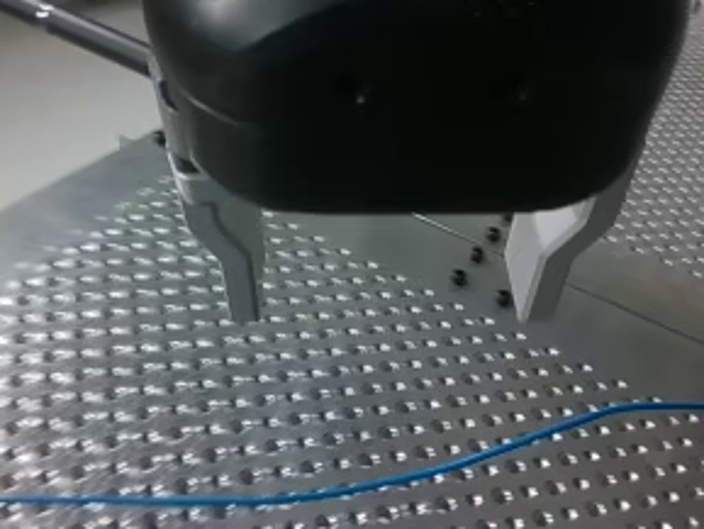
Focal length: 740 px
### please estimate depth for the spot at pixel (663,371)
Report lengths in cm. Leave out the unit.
43

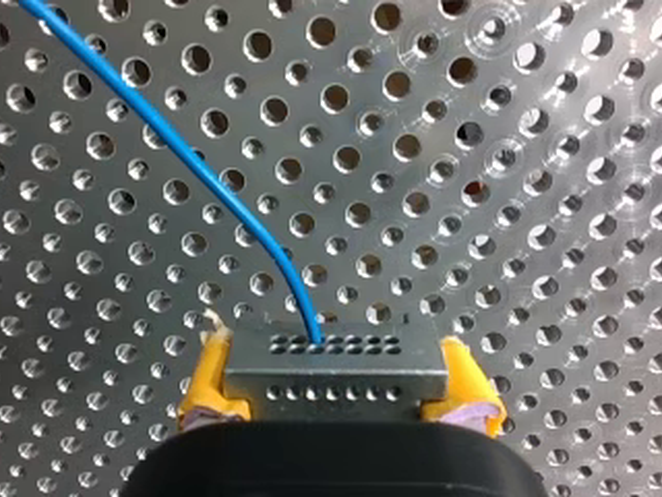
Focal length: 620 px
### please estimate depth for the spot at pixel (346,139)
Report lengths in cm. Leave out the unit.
20

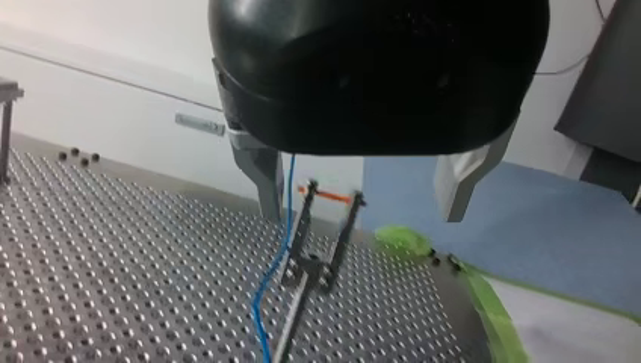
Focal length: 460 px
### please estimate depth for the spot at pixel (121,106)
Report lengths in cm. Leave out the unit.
109

